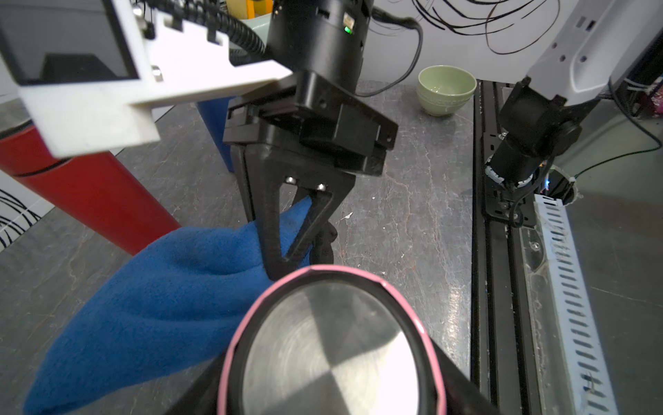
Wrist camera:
1. how much further is the point at (203, 217) than the point at (410, 361) from the cam
Give it in cm. Tell me briefly.
I'd say 32.7cm.
2. What's the camera's distance to the point at (529, 354)? Give it in cm. Tell me briefly.
Roughly 26.6cm from the viewpoint.
3. If I drew a straight line from the cloth near (161, 294) to the point at (249, 342), how long would it be? Give it in cm. Tell me briefly.
I'd say 8.9cm.
4. I'd like the distance from the camera to the point at (237, 82). Give it in cm. Tell me briefly.
The depth is 9.7cm.
5. Camera-to-cloth near (161, 294) range? Give it in cm. Tell me briefly.
That's 12.7cm.
6. At what distance from the camera does the point at (249, 342) appear? Give it in cm. Tell me briefly.
That's 7.0cm.
7. depth from camera for the point at (156, 398)
Give it in cm. Tell me briefly.
About 25.9cm from the camera.
8. Give me the range from the camera to the point at (438, 287). Give it in cm. Tell me briefly.
31.3cm or so.
